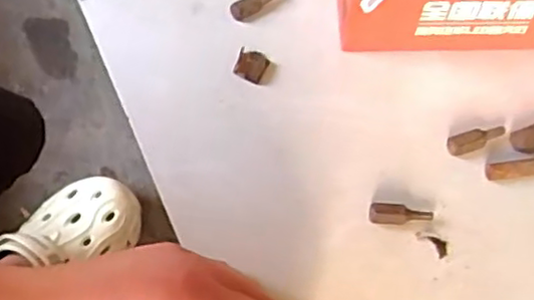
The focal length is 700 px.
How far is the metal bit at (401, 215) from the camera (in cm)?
33.6
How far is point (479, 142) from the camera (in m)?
0.35
